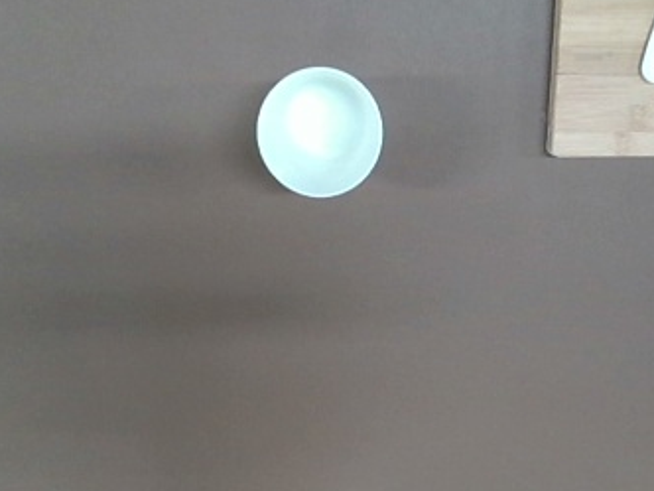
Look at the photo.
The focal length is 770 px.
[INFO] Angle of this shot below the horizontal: 76 degrees
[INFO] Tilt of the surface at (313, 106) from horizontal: 11 degrees
